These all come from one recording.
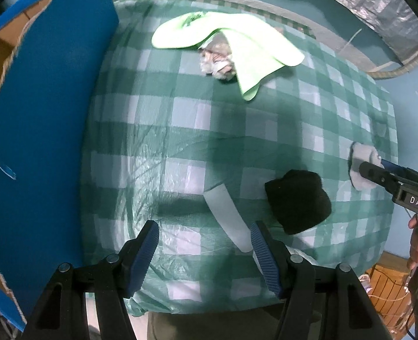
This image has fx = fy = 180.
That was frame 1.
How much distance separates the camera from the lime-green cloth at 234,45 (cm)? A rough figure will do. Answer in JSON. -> {"result_cm": 12}
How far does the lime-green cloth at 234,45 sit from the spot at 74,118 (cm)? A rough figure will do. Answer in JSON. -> {"result_cm": 15}
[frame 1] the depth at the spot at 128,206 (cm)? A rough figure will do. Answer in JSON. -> {"result_cm": 15}
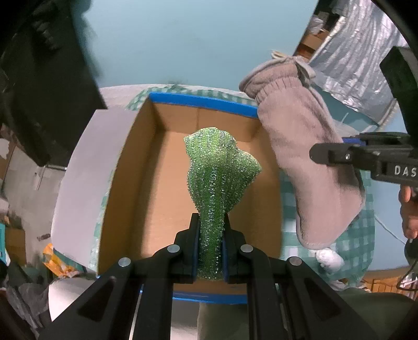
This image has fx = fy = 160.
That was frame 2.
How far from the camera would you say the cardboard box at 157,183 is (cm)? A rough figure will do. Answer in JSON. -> {"result_cm": 30}
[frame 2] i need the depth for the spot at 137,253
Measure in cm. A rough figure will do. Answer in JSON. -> {"result_cm": 25}
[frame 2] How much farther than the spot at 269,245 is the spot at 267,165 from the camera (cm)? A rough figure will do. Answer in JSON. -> {"result_cm": 5}
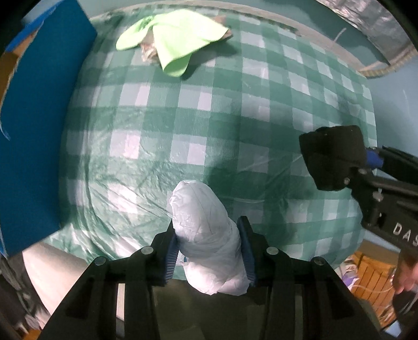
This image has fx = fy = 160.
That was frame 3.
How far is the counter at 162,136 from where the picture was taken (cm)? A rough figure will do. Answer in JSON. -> {"result_cm": 16}
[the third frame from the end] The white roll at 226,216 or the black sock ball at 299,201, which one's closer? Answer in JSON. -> {"result": "black sock ball"}
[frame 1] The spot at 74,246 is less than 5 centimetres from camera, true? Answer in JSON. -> {"result": false}
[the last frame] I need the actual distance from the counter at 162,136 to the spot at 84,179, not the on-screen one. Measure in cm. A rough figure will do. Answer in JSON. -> {"result_cm": 11}
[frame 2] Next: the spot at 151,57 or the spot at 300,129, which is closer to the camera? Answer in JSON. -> {"result": "spot at 300,129"}
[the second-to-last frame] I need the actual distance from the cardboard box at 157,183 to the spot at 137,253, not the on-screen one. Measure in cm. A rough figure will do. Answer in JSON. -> {"result_cm": 14}
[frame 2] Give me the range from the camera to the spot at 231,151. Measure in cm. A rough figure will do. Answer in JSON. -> {"result_cm": 12}
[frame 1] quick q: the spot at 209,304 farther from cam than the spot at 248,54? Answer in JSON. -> {"result": true}
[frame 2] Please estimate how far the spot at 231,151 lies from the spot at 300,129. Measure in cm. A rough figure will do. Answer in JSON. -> {"result_cm": 7}
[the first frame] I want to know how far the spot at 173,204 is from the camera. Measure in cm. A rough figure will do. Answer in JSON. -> {"result_cm": 15}
